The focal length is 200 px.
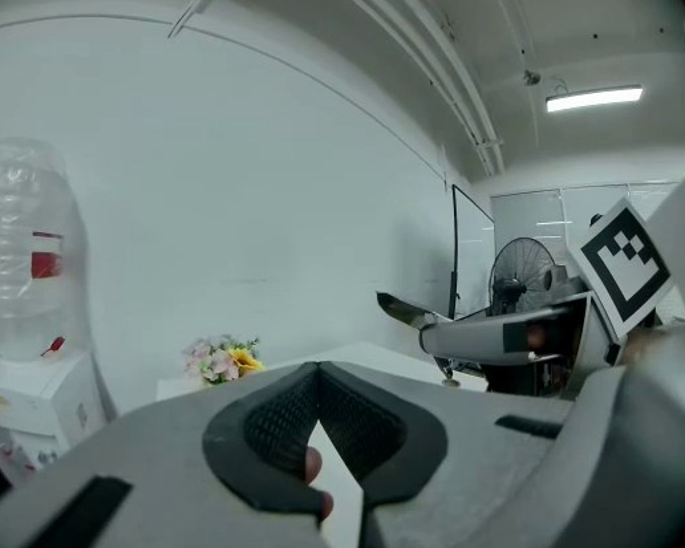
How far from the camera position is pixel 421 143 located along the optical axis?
1.674m

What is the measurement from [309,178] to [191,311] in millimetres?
716

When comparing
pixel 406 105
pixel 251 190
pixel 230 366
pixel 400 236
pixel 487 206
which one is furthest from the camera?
pixel 487 206

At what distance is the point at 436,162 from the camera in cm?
188.5

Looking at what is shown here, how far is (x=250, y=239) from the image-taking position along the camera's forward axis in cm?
66.3

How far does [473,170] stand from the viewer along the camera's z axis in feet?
9.554

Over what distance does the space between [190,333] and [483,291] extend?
7.065 ft

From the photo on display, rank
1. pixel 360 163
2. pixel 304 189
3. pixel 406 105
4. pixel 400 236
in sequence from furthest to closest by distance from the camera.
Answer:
pixel 406 105, pixel 400 236, pixel 360 163, pixel 304 189

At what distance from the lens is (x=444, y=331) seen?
0.445ft

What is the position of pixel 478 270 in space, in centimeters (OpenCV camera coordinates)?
(114.7, -2.6, 156.1)

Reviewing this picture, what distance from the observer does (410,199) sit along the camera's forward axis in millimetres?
1445

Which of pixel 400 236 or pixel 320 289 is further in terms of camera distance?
pixel 400 236

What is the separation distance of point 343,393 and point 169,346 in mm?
696

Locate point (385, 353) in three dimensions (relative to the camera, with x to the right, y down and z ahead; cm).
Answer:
(19.8, 35.7, 87.3)

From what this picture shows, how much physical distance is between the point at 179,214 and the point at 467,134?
2826 mm

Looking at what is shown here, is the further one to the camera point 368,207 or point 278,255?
point 368,207

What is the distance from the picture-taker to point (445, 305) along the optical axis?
6.509 ft

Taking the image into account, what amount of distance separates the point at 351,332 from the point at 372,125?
4.266ft

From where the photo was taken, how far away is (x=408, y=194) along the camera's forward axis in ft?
4.660

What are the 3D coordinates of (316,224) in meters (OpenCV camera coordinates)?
(-0.112, -0.218, 0.863)

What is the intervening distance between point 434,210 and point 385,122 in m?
0.897

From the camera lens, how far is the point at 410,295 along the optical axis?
1.456 meters

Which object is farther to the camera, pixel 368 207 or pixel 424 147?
pixel 424 147
